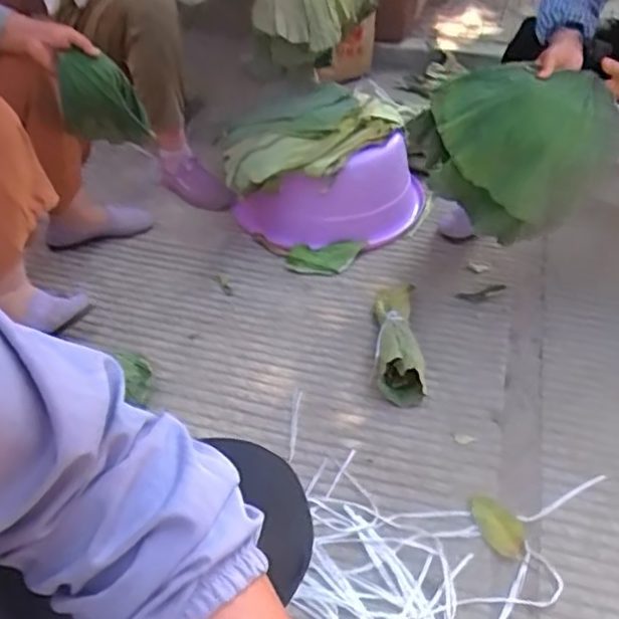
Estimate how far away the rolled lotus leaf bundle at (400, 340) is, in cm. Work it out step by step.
Edge pixels: (394, 286), (402, 408)
Actual span ≈ 22.0 cm
Span in the image = √((402 − 394)² + (408 − 286)²) = 122 px
Focal length ≈ 660 px
Depth = focal length × actual span ÷ span in the image = 660 × 22.0 ÷ 122 = 119.0 cm
